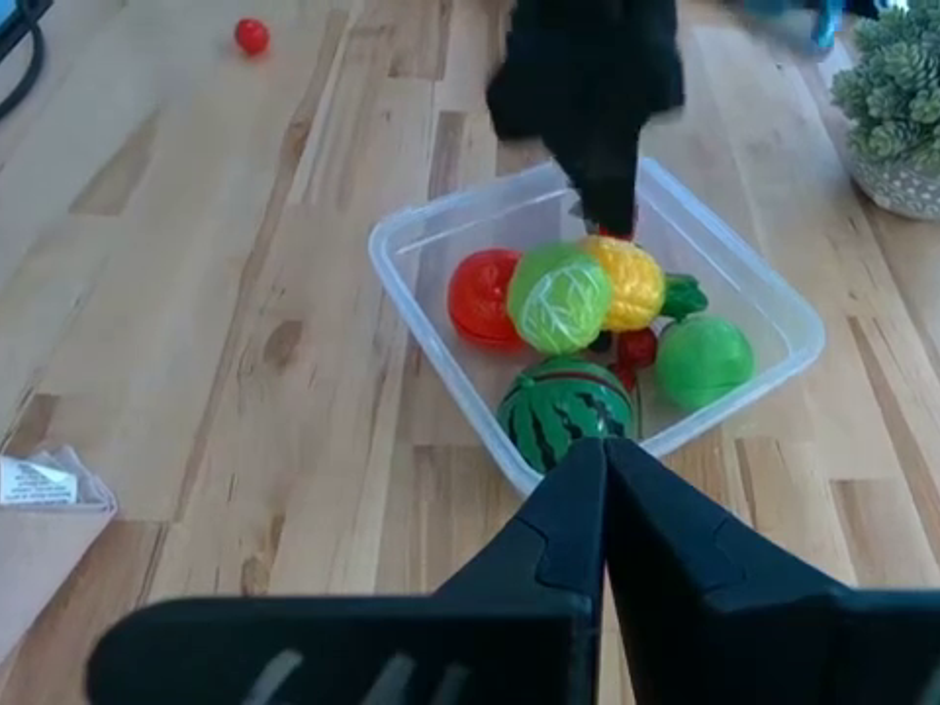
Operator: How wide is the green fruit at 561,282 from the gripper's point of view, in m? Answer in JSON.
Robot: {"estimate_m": 0.047}
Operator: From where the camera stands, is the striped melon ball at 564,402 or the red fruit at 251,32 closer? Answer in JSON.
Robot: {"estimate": "striped melon ball"}
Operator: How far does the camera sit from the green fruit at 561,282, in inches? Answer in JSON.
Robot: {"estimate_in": 11.5}
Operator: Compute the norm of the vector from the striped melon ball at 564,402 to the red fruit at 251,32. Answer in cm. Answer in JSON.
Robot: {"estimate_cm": 45.2}
